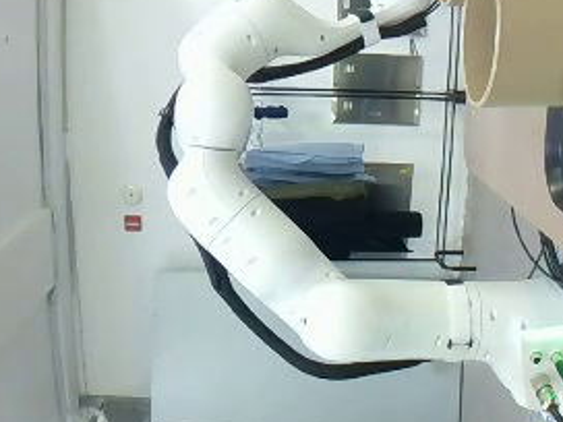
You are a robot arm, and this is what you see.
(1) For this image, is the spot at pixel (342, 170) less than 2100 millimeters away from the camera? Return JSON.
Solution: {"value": false}
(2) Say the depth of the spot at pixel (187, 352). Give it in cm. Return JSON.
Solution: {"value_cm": 474}
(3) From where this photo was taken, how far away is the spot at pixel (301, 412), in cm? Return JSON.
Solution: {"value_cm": 472}
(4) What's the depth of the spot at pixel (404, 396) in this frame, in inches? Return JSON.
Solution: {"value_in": 183}
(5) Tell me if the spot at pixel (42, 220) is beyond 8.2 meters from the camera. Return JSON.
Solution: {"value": false}
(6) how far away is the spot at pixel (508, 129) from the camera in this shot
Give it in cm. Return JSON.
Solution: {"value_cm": 90}
